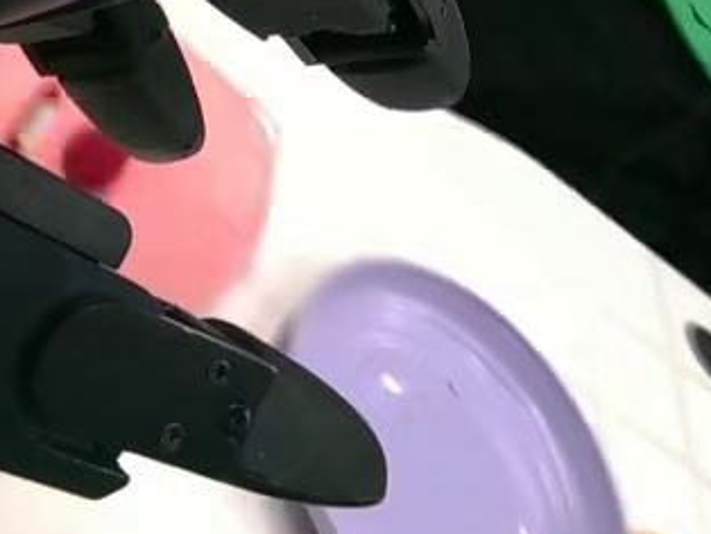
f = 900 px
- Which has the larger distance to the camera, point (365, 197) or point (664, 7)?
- Point (664, 7) is the farther one.
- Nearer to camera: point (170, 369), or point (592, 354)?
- Closer: point (170, 369)
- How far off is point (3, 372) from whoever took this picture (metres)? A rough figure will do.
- About 0.09 m from the camera.
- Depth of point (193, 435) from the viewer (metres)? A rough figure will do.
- Estimated at 0.11 m.
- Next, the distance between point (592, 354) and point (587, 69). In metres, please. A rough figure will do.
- 0.45 m
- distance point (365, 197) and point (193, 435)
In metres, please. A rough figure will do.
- 0.41 m
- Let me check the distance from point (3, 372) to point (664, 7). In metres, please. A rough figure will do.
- Just about 0.94 m.
